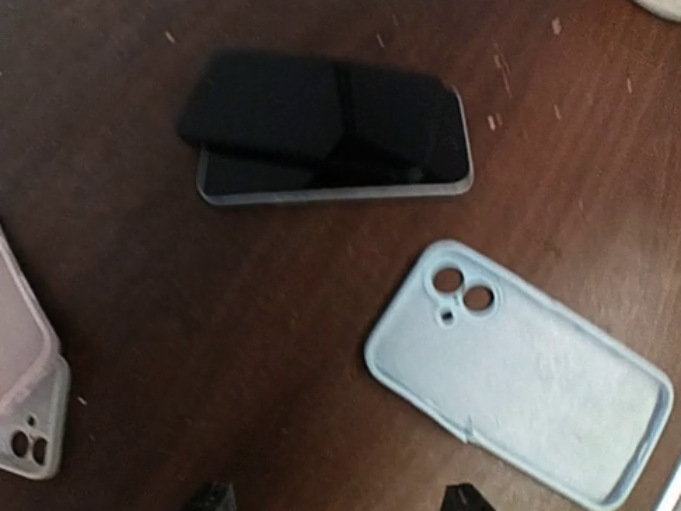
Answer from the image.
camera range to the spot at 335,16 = 29 cm
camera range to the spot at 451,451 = 20 cm
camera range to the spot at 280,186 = 24 cm
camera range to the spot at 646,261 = 22 cm
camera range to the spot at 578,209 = 24 cm
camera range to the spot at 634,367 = 20 cm
